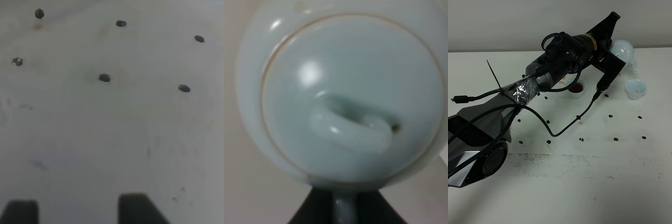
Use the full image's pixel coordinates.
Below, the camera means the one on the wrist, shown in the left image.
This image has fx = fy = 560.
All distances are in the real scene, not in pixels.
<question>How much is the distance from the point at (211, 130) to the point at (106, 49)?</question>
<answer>Somewhere around 0.133m.</answer>
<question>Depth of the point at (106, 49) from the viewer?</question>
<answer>The point at (106, 49) sits about 0.547m away.</answer>
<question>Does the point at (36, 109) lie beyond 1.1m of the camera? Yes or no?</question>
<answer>No.</answer>
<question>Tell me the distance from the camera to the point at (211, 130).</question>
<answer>Around 0.481m.</answer>
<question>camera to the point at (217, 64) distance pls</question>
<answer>It's roughly 0.529m from the lens.</answer>
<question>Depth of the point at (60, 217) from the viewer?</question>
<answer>I'd estimate 0.433m.</answer>
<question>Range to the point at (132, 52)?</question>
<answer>I'd estimate 0.543m.</answer>
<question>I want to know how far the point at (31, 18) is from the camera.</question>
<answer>Roughly 0.582m from the viewpoint.</answer>
